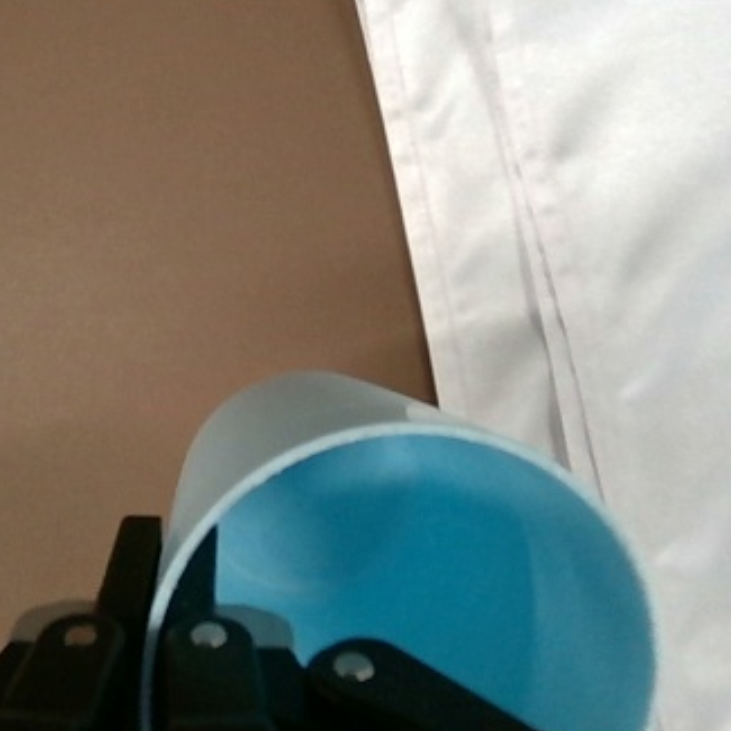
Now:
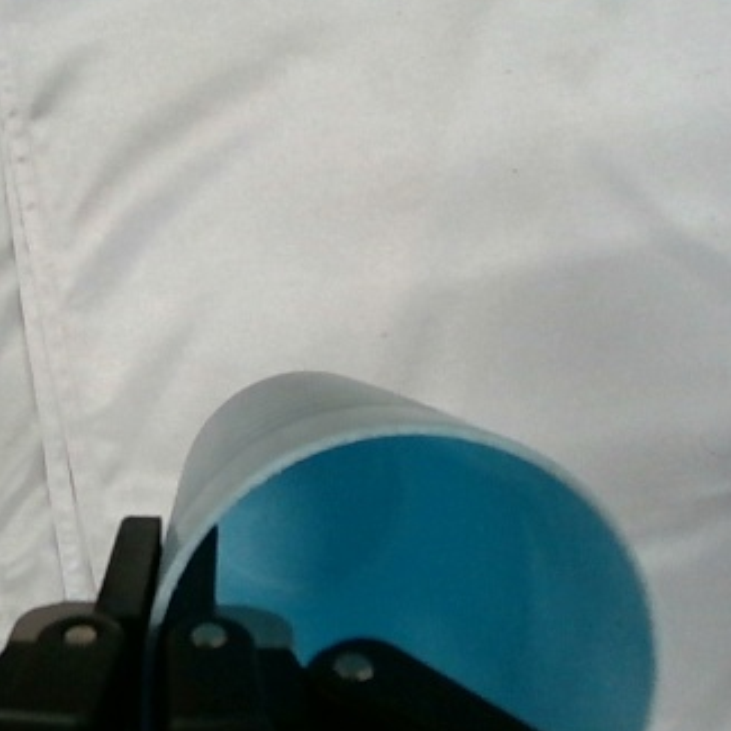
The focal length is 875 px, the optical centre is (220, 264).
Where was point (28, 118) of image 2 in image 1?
[551, 159]
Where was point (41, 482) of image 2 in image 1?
hidden
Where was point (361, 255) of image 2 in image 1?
out of view
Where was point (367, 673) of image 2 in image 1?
on the gripper
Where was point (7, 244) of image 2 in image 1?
[532, 320]
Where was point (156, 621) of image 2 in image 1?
on the gripper
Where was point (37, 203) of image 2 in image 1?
[569, 266]
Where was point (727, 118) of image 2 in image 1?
out of view
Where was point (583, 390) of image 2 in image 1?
out of view
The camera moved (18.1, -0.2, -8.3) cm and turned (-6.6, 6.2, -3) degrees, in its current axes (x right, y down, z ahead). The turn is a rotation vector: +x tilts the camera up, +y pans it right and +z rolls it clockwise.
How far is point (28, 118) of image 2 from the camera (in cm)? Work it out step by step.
Match in image 1: (551, 159)
Lens distortion: small
Without the rotation = (551, 159) rotated by (6.6, -6.2, 3) degrees = (459, 75)
Parallax in x = 459 − 28 = 431 px
Pixels from centre = 459 − 220 = 239 px
Depth = (focal length × move right − pixels from centre × move ahead) / parallax = (875 × 18.1 − 239 × (-8.3)) / 431 = (15837.5 − (-1983.7)) / 431 = 17821.2 / 431 = 41.3 cm
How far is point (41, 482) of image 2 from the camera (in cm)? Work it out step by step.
Match in image 1: hidden, so can't triangulate
Depth ≈ 42.5 cm
